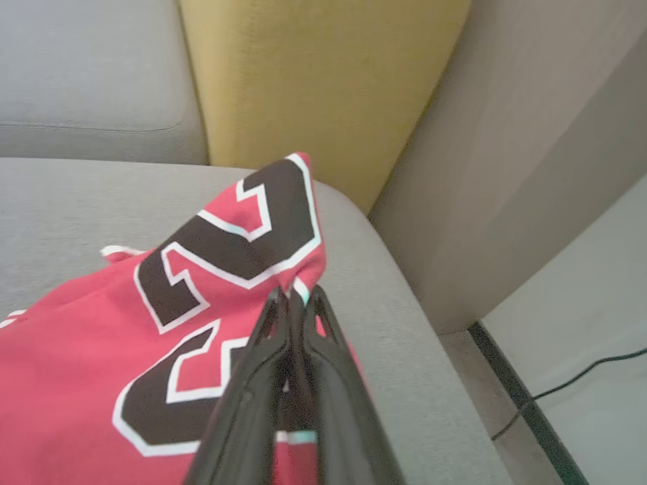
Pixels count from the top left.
which one is more distant the point at (418, 122) or the point at (152, 40)

The point at (152, 40)

which one is more distant the point at (565, 306) or the point at (360, 34)

The point at (565, 306)

which one is more distant the point at (56, 91) or the point at (408, 428)

The point at (56, 91)

Calculate the distance from the point at (418, 122) to the point at (9, 43). (Unit: inches)

26 inches

Distance of the point at (9, 43) from the lens in inches?

19 inches

